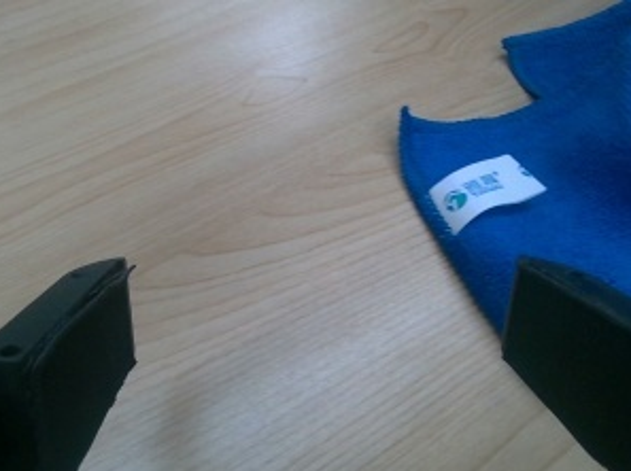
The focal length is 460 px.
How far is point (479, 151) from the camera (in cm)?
17.6
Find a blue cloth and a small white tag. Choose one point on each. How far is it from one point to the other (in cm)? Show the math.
Blue cloth: at (612, 138), depth ≈ 15.3 cm
Small white tag: at (493, 183), depth ≈ 15.4 cm
Difference in the image plane ≈ 4.2 cm
Depth difference = 15.4 − 15.3 = 0.1 cm
Straight-line distance = √(difference in the image plane² + depth difference²) = √(4.2² + 0.1²) = 4.2 cm
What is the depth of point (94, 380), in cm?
8.1
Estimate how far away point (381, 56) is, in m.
0.210
